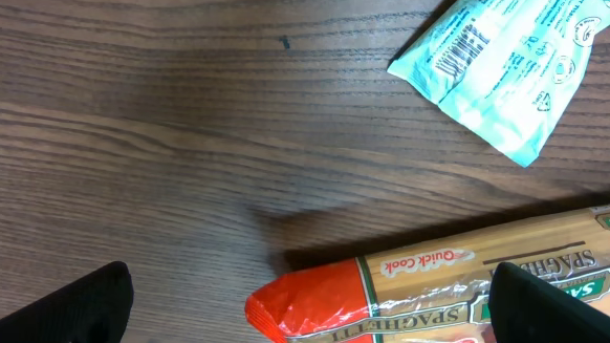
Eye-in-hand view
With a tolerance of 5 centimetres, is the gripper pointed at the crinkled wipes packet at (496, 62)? No
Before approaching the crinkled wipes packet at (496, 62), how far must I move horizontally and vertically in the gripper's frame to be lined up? Shift 9.0 centimetres to the right and 4.4 centimetres up.
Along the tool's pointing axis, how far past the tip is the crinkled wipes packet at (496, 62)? 9.2 centimetres along the approach axis.
